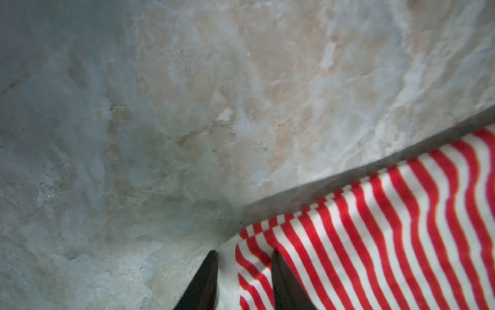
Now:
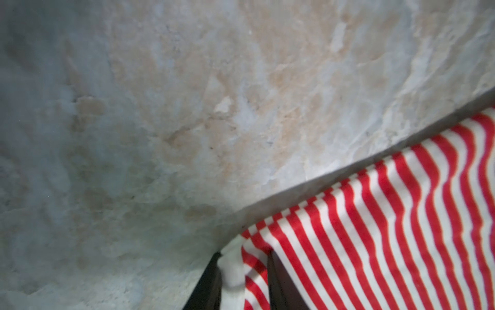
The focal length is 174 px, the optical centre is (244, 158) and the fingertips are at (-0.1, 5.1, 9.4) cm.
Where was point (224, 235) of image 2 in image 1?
[223, 229]
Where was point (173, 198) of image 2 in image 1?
[181, 191]
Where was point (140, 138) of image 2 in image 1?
[158, 140]
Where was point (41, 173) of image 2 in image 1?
[85, 164]
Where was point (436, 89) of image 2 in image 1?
[433, 103]
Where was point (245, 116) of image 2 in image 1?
[243, 125]
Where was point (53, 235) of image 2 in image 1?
[90, 214]
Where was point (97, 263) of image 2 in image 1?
[120, 241]
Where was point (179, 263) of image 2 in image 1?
[185, 249]
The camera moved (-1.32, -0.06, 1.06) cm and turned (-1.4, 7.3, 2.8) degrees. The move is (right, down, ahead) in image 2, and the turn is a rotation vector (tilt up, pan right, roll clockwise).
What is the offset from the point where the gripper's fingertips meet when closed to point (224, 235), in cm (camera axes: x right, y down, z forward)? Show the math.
In image 1: (223, 229)
Lens distortion: small
Corrected for the turn = (223, 229) rotated by (1.4, -7.3, -2.8) degrees = (204, 227)
Disparity in x = 204 − 224 = -20 px
Pixels from centre = 204 − 244 = -40 px
Depth = (focal length × move right − pixels from centre × move ahead) / disparity = (174 × (-1.32) − (-40) × 1.06) / (-20) = (-229.68 − (-42.4)) / (-20) = -187.28 / (-20) = 9.4 cm
Right of the camera ≈ -1.1 cm
Down from the camera ≈ 3.9 cm
Offset = (right, down, depth) − fingertips = (-1.1, 3.9, 9.4) − (-0.1, 5.1, 9.4) = (-1.0, -1.2, 0.0) cm
Is that point where the fingertips would close? maybe
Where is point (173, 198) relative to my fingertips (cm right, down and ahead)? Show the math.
In image 1: (181, 191)
Lens distortion: small
Corrected for the turn = (181, 191) rotated by (1.4, -7.3, -2.8) degrees = (157, 192)
Disparity in x = 157 − 173 = -16 px
Pixels from centre = 157 − 244 = -87 px
Depth = (focal length × move right − pixels from centre × move ahead) / disparity = (174 × (-1.32) − (-87) × 1.06) / (-16) = (-229.68 − (-92.22)) / (-16) = -137.46 / (-16) = 8.6 cm
Right of the camera ≈ -3.6 cm
Down from the camera ≈ 1.8 cm
Offset = (right, down, depth) − fingertips = (-3.6, 1.8, 8.6) − (-0.1, 5.1, 9.4) = (-3.5, -3.3, -0.8) cm
Is that point where the fingertips would close? no
